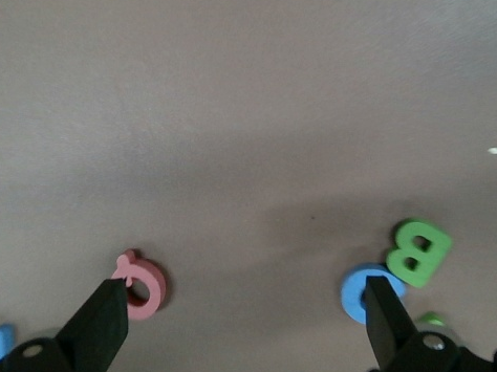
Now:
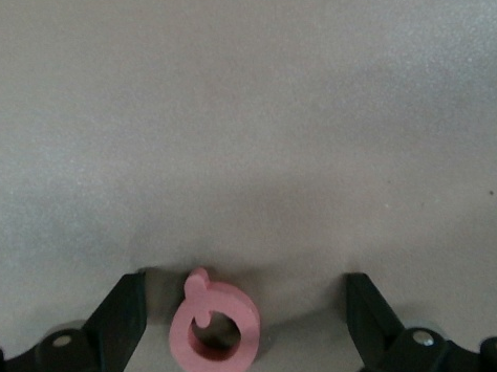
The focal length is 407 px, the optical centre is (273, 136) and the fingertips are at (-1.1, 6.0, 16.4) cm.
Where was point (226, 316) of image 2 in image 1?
[145, 281]
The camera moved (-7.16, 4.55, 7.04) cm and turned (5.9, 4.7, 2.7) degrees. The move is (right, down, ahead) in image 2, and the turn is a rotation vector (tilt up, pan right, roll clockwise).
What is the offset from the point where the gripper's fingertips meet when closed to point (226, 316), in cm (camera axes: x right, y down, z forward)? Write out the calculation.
Match in image 1: (145, 281)
Lens distortion: small
Without the rotation = (145, 281) rotated by (-5.9, -4.7, -2.7) degrees = (109, 343)
Parallax in x = 109 − 226 = -117 px
Pixels from centre = 109 − 273 = -164 px
Depth = (focal length × move right − pixels from centre × move ahead) / parallax = (407 × (-7.16) − (-164) × 7.04) / (-117) = (-2914.12 − (-1154.56)) / (-117) = -1759.56 / (-117) = 15.0 cm
Right of the camera = (x − centre x) × depth / focal length = (226 − 273) × 15.0 / 407 = -1.7 cm
Down from the camera = (y − centre y) × depth / focal length = (316 − 136) × 15.0 / 407 = 6.6 cm
Offset = (right, down, depth) − fingertips = (-1.7, 6.6, 15.0) − (-1.1, 6.0, 16.4) = (-0.6, 0.6, -1.4) cm
Between the fingers? yes
